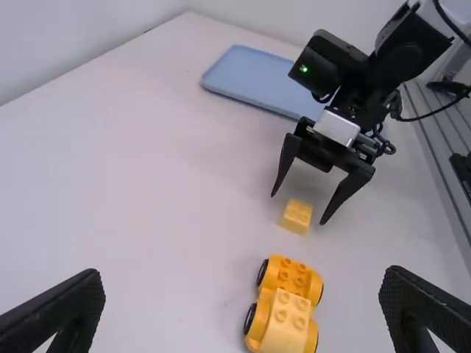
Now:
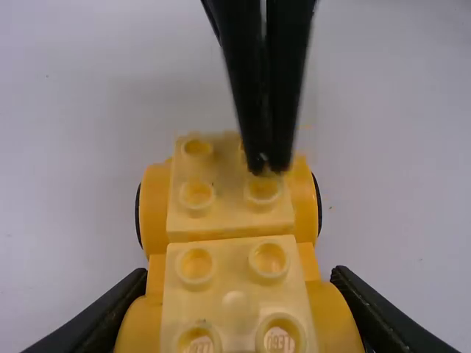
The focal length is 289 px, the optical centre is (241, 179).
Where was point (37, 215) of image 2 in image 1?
[209, 253]
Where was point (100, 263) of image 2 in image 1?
[232, 282]
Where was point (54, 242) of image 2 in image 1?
[216, 267]
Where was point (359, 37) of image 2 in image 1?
[362, 211]
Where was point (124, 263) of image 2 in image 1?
[240, 285]
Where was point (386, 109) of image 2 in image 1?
[360, 257]
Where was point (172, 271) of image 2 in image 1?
[275, 294]
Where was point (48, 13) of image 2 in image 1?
[211, 138]
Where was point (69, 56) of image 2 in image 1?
[221, 173]
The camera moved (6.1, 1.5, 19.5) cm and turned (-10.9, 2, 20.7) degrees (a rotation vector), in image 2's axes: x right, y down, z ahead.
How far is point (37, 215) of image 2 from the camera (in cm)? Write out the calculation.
In image 1: (209, 253)
Lens distortion: small
Corrected for the turn = (209, 253) rotated by (10.9, -2, -20.7) degrees = (218, 206)
Shift in x = 218 − 37 = 181 px
Pixels from centre = 218 − 241 = -23 px
Depth = (focal length × move right − pixels from centre × move ahead) ÷ shift = (289 × 6.1 − (-23) × 19.5) ÷ 181 = (1762.9 − (-448.5)) ÷ 181 = 2211.4 ÷ 181 = 12.2 cm
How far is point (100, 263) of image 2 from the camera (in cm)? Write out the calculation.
In image 1: (232, 282)
Lens distortion: small
Corrected for the turn = (232, 282) rotated by (10.9, -2, -20.7) degrees = (248, 223)
Shift in x = 248 − 100 = 148 px
Pixels from centre = 248 − 241 = 7 px
Depth = (focal length × move right − pixels from centre × move ahead) ÷ shift = (289 × 6.1 − 7 × 19.5) ÷ 148 = (1762.9 − 136.5) ÷ 148 = 1626.4 ÷ 148 = 11.0 cm
